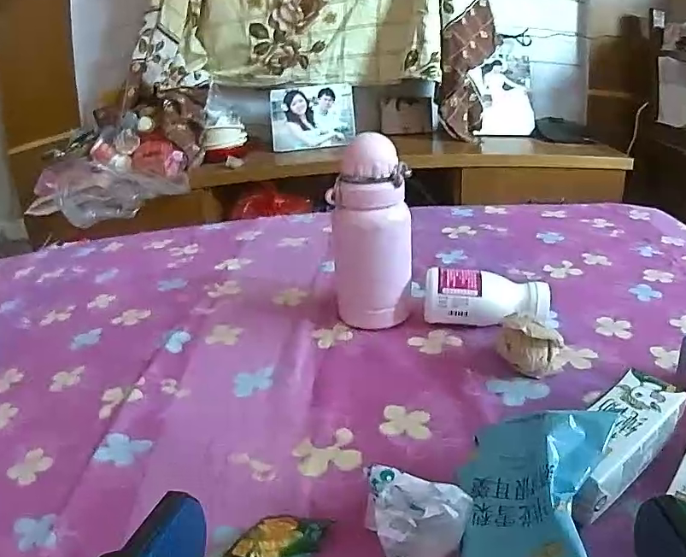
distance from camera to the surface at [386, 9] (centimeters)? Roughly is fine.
Approximately 145 cm
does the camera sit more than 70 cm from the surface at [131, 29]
Yes
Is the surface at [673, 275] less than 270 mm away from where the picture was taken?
No
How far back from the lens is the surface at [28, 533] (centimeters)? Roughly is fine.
Approximately 27 cm
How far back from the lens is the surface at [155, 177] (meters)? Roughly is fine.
Approximately 1.38 m
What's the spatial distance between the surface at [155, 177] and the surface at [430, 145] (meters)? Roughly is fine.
Approximately 0.81 m
